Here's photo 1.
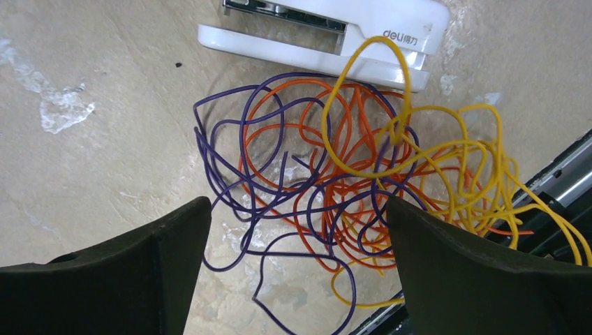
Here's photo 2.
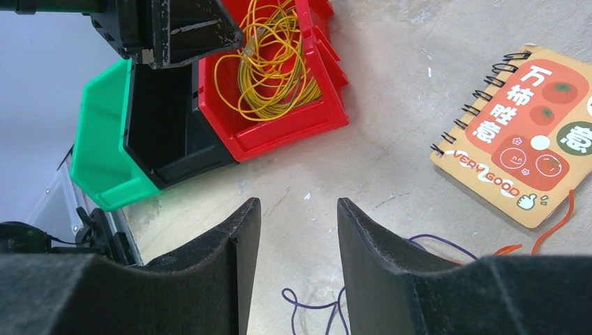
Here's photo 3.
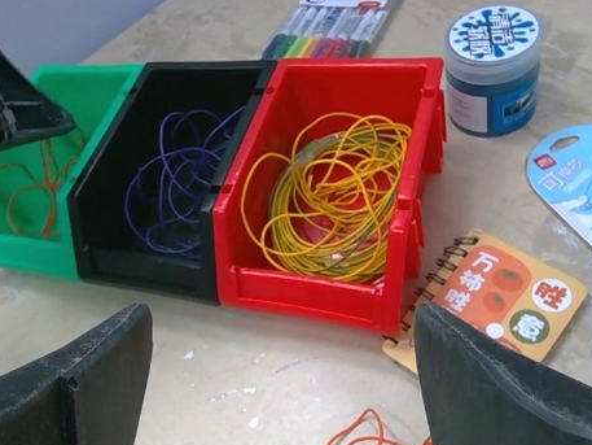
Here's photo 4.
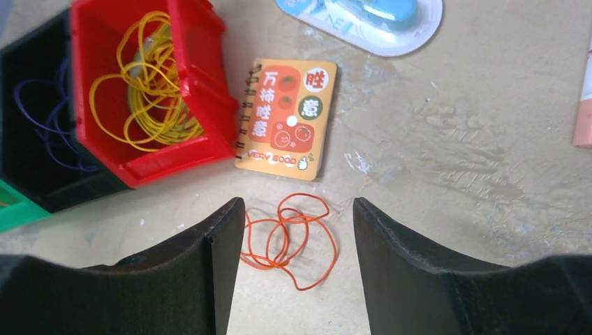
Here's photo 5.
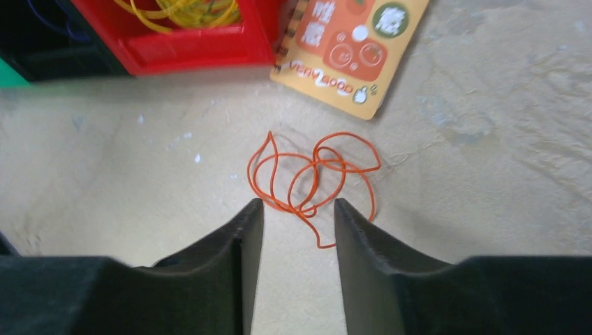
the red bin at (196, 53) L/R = Left
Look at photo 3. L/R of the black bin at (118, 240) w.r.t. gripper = Left
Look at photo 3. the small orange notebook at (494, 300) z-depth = 0.34 meters
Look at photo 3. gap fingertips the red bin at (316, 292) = 0.20 meters
